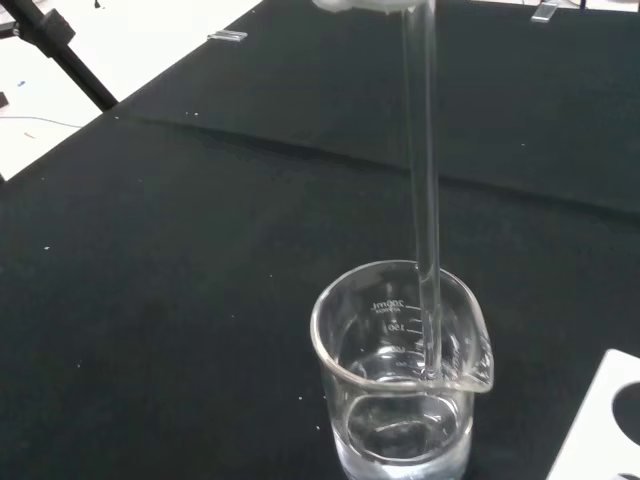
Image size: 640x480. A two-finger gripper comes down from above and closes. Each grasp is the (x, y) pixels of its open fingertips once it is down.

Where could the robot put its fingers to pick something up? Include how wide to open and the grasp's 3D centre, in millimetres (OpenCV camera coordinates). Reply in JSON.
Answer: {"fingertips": [[293, 364], [508, 358]], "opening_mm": 89, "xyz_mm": [32, 51, 256]}

